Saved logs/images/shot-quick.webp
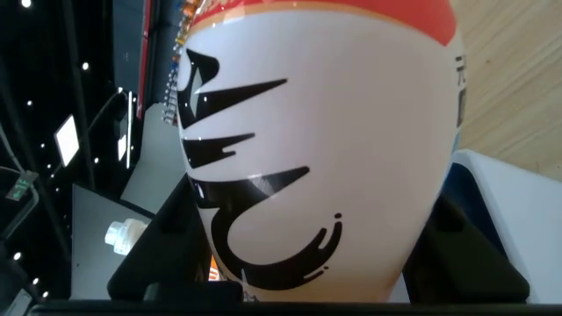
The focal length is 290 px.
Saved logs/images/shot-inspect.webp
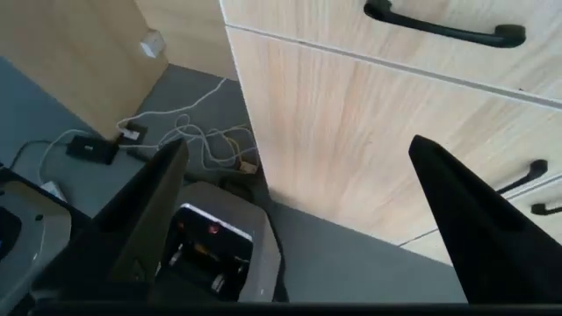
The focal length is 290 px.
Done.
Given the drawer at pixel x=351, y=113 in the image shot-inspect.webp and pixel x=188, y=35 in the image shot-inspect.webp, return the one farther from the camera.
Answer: Looks like pixel x=188, y=35 in the image shot-inspect.webp.
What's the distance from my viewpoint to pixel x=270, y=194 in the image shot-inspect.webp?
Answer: Roughly 974 mm from the viewpoint.
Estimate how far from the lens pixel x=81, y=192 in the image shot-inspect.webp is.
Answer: 1128 mm, roughly.
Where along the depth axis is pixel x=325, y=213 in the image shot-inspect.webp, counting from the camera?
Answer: 966 mm.
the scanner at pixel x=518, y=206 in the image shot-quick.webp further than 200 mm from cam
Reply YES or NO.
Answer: NO
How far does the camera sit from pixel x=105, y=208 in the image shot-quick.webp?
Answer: 577 mm or so.
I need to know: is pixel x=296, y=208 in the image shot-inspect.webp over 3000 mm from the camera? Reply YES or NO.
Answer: NO
